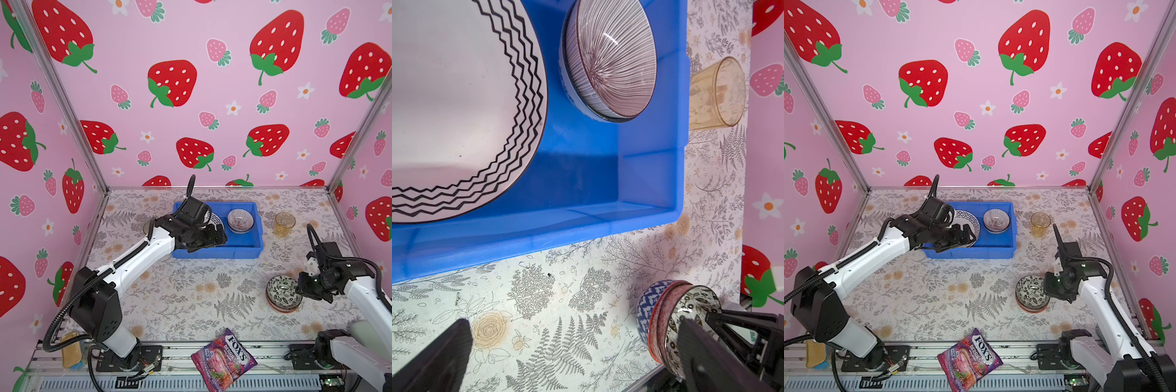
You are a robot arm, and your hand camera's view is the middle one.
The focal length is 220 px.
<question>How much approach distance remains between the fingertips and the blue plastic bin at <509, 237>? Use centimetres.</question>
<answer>It's 6.9 cm.</answer>
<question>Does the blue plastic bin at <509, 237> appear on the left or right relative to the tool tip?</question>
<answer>That's left.</answer>
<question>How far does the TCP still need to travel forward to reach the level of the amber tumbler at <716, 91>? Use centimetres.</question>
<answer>Around 24.5 cm forward.</answer>
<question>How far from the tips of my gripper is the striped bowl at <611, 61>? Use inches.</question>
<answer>Roughly 10.4 in.</answer>
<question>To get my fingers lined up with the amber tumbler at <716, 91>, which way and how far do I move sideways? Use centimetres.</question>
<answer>18.2 cm to the right, roughly.</answer>
